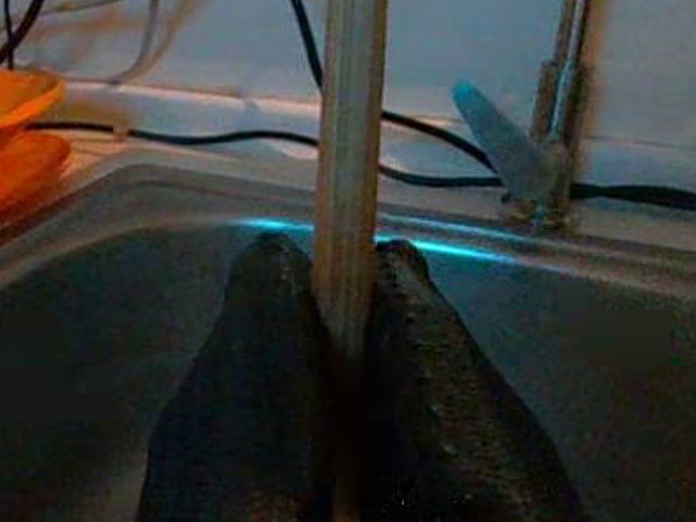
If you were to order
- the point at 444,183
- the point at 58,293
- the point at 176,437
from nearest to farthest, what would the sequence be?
the point at 176,437 → the point at 58,293 → the point at 444,183

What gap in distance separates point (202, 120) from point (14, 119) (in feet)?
0.511

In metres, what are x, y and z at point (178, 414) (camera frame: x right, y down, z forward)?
(-0.017, 0.015, 0.067)

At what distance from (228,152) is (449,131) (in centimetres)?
15.0

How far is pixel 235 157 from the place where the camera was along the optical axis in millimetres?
464

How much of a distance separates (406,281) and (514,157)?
288 mm

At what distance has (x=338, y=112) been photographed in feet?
0.263

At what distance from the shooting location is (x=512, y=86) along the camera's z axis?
40.5 centimetres

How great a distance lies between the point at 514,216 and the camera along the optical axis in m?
0.400

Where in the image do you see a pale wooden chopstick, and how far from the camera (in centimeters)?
(350,70), 8.0 centimeters

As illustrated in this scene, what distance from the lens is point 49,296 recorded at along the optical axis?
334 mm

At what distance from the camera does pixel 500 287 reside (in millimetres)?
367

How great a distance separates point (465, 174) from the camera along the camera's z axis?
1.401 feet

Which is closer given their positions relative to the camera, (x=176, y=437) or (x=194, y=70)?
(x=176, y=437)

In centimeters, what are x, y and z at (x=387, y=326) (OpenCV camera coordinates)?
(0.4, 0.7, 7.9)

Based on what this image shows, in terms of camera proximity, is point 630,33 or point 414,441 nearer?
point 414,441

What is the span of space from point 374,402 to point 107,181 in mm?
381

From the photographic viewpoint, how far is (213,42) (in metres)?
0.454
